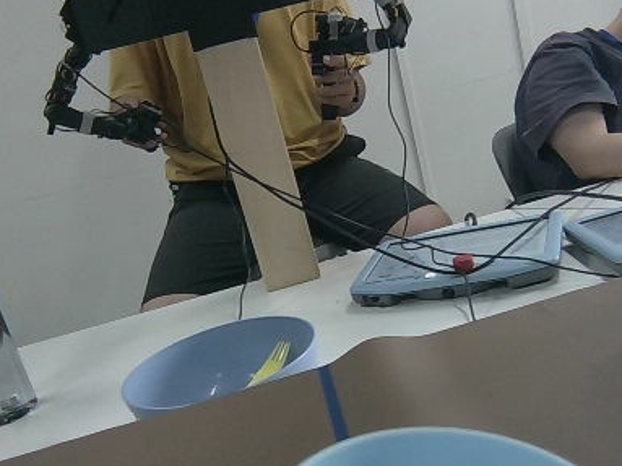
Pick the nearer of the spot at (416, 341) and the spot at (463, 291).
The spot at (416, 341).

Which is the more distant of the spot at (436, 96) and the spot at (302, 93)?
The spot at (436, 96).

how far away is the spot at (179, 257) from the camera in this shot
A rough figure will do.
1.5 m.

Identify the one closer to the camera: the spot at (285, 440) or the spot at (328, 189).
The spot at (285, 440).

